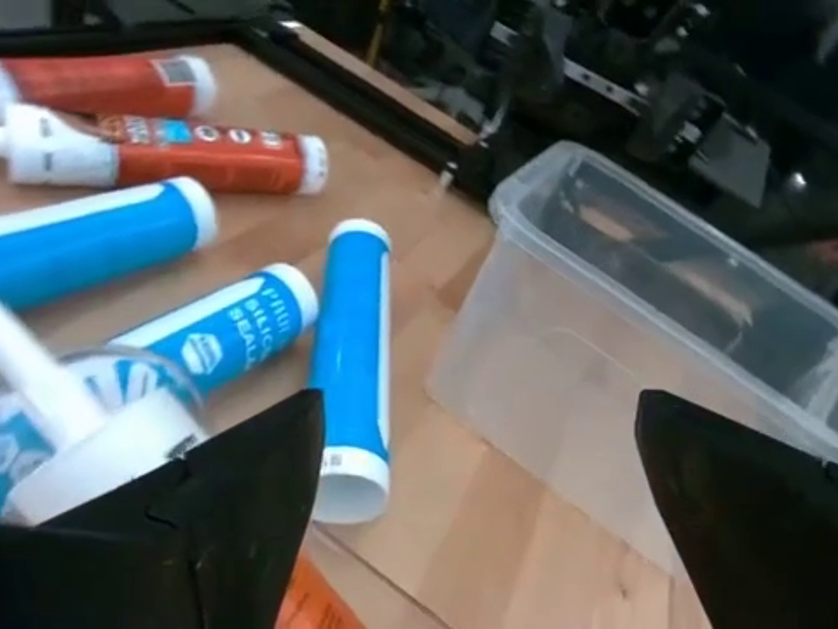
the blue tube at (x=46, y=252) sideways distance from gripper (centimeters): 20.8 left
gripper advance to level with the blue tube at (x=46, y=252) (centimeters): 18.6
